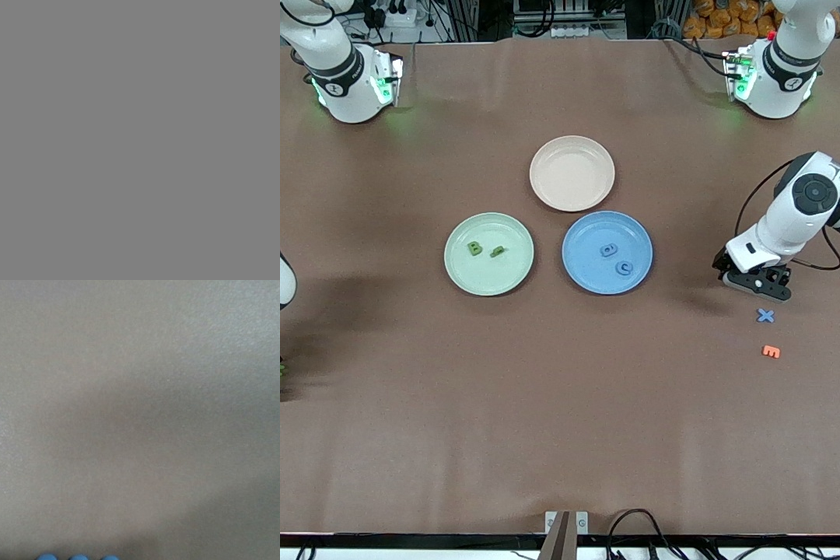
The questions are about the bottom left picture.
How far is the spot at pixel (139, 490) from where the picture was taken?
150 mm

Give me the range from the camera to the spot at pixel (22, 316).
145 mm

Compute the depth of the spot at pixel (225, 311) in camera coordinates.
157 mm

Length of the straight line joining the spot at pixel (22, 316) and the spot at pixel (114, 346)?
41 mm

